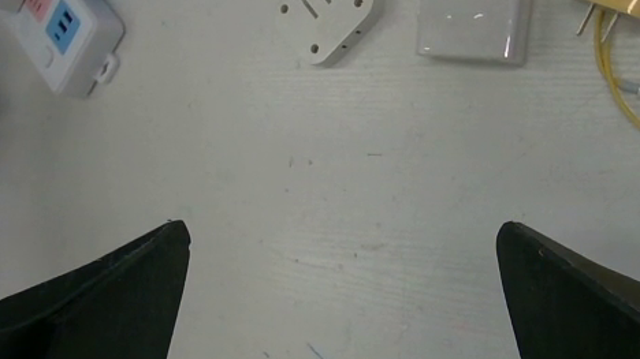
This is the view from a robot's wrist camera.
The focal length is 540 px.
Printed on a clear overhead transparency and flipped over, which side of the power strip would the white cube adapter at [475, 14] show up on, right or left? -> left
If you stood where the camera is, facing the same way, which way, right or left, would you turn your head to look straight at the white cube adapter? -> right
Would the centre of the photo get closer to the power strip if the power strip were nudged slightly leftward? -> no
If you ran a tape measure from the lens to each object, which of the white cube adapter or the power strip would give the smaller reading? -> the white cube adapter
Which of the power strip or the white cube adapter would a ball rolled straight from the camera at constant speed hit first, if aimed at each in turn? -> the white cube adapter
